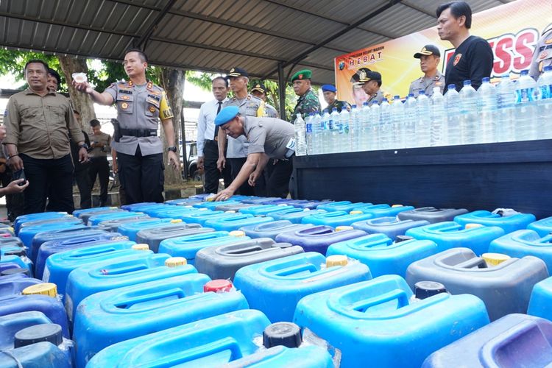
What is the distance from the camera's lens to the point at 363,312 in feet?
2.17

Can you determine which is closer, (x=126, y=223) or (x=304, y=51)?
(x=126, y=223)

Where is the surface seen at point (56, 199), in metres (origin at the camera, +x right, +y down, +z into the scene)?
(-1.76, 0.13, 2.93)

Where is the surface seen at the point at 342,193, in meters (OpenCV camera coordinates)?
(0.43, 0.06, 2.37)

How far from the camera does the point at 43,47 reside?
163 inches

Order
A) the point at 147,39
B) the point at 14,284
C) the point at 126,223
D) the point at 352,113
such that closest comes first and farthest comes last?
1. the point at 14,284
2. the point at 126,223
3. the point at 352,113
4. the point at 147,39

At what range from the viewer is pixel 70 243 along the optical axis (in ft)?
4.19

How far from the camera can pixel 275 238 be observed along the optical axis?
1247 mm

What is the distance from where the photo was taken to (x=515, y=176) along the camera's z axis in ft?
5.05

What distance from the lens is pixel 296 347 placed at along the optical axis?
550 mm

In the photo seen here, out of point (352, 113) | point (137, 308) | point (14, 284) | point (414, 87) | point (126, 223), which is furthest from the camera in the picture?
point (414, 87)

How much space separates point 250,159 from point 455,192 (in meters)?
1.57

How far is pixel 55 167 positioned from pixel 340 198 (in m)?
2.24

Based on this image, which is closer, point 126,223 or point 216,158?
point 126,223

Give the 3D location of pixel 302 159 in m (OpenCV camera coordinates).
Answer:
(0.19, -0.18, 2.64)

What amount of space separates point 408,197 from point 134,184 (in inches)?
85.7

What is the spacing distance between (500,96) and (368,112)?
2.48ft

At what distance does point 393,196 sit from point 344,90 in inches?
181

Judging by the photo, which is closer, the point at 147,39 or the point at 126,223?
the point at 126,223

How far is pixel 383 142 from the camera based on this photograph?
2.20 meters

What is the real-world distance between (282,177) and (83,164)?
10.3 ft

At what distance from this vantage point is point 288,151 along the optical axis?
3.25 metres

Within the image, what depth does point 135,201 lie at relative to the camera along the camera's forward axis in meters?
3.06
